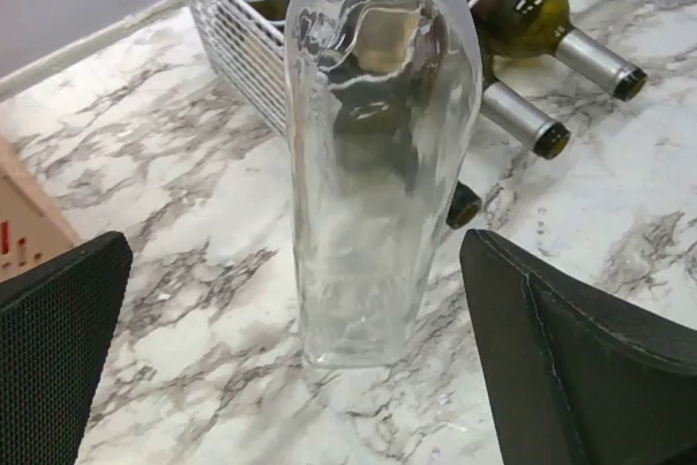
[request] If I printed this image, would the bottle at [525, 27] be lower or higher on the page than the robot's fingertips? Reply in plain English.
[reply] In the image, the bottle at [525, 27] appears higher than the robot's fingertips.
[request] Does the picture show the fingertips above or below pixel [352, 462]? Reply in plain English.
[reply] In the picture, the fingertips are above pixel [352, 462].
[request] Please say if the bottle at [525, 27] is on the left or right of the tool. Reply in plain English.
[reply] The lateral correction needed for the bottle at [525, 27] is to the right.
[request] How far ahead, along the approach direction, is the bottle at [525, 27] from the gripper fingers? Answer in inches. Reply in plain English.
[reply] In the gripper's forward direction, the gap from the tips to the bottle at [525, 27] measures 12.9in.
